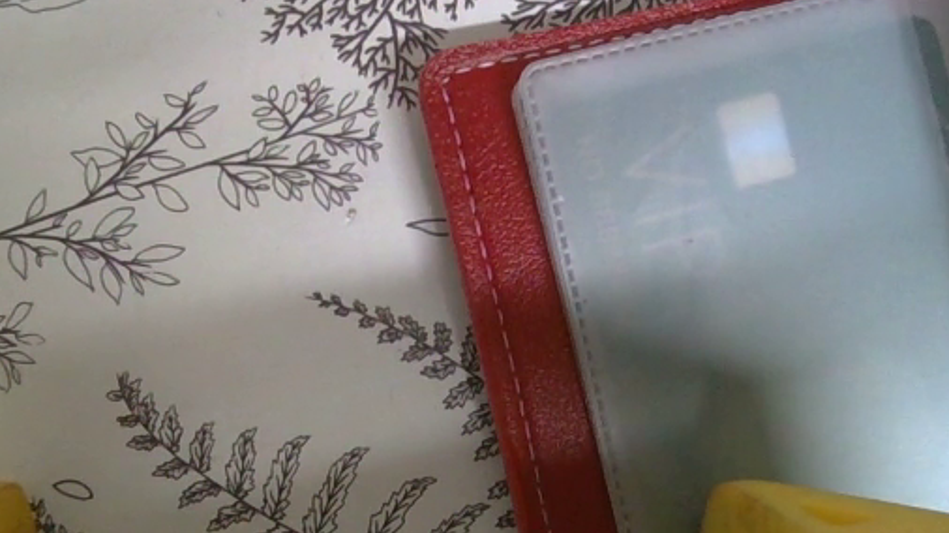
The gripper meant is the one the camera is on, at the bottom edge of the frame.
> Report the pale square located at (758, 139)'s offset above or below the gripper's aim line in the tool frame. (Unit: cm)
Move 4.3 centimetres up.
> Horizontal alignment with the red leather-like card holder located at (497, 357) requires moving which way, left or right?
Looks like right.
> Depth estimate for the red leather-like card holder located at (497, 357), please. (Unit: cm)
9.4 centimetres.
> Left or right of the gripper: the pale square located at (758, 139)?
That's right.
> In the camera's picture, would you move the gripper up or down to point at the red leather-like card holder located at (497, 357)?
Up, in the camera frame.
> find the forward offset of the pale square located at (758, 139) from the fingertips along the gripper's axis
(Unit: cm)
2.3 centimetres ahead.
